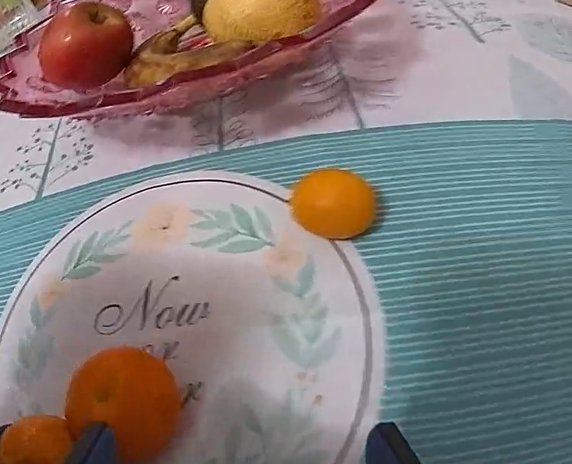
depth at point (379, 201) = 8.1 inches
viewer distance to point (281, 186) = 8.7 inches
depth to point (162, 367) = 5.9 inches
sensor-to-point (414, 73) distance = 10.4 inches
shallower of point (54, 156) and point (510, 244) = point (510, 244)
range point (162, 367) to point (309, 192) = 3.7 inches
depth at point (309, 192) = 7.2 inches
